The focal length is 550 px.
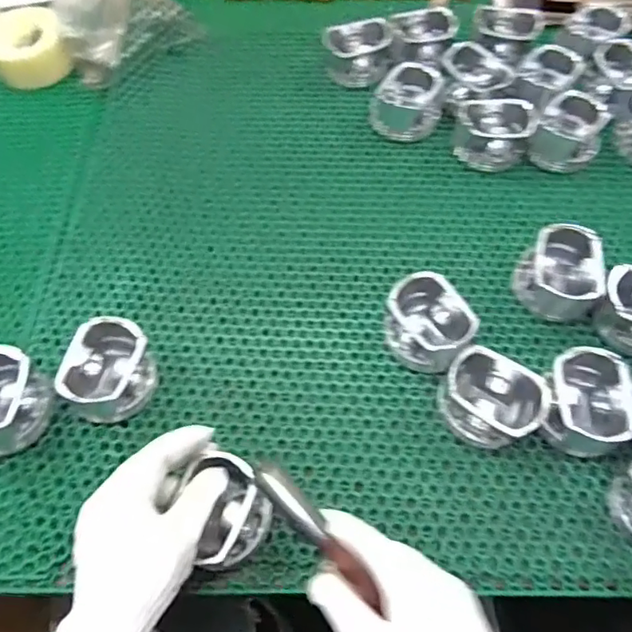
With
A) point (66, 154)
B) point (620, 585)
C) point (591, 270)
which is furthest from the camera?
point (66, 154)

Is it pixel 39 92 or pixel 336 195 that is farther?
pixel 39 92

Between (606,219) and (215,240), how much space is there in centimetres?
40.0

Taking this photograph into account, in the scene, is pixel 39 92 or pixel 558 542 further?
pixel 39 92

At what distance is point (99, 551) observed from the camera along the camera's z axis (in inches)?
14.06

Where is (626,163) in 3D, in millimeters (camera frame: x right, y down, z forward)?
(342, -167, 602)

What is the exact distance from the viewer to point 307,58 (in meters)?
0.70

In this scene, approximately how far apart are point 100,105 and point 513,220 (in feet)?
1.61

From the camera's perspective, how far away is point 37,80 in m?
0.67

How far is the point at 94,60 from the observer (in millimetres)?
655

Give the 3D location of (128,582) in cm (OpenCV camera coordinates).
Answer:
(-11.8, 16.8, 34.5)

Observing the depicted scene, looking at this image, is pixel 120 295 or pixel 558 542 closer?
pixel 558 542

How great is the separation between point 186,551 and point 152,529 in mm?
26

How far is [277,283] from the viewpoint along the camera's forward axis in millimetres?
530

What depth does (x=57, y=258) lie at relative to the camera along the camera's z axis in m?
0.55

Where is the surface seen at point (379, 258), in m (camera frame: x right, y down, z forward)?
(0.063, -0.057, 0.544)

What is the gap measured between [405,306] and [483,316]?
0.07 m

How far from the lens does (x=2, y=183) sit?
23.83 inches

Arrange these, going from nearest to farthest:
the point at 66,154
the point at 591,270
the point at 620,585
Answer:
the point at 620,585 → the point at 591,270 → the point at 66,154

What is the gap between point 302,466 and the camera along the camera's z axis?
1.466 ft

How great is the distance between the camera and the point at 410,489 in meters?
0.44

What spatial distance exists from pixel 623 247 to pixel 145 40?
59.2cm

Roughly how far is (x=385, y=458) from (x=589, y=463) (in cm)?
16.6
